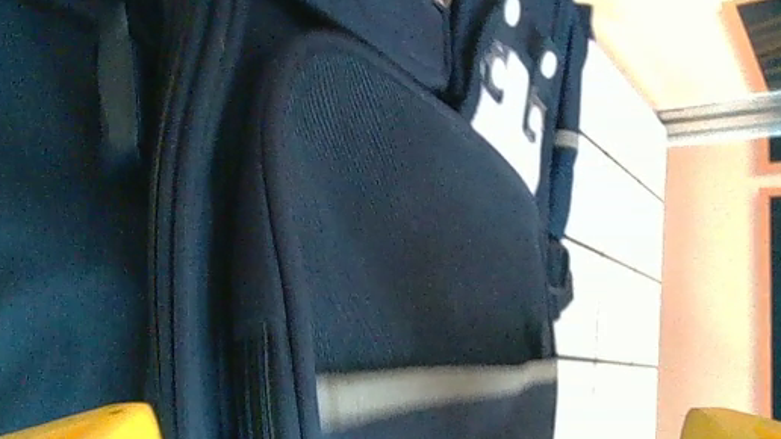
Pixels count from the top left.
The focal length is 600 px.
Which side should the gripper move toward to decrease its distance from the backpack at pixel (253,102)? Left
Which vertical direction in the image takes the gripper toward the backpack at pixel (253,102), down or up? Up
